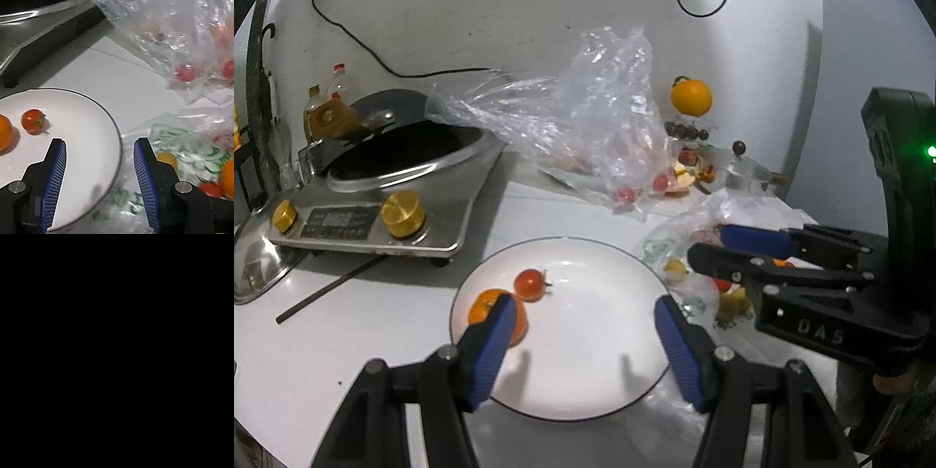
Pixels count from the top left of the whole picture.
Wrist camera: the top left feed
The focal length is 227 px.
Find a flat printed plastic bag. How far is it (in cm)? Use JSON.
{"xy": [195, 157], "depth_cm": 21.5}
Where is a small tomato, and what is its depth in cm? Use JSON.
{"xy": [34, 121], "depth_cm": 23.5}
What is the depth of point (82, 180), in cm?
19.8
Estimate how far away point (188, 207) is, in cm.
6.5
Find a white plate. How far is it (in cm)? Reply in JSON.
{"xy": [88, 138], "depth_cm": 23.7}
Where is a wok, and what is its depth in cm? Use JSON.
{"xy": [26, 6], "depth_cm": 35.5}
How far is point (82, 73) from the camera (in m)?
0.36
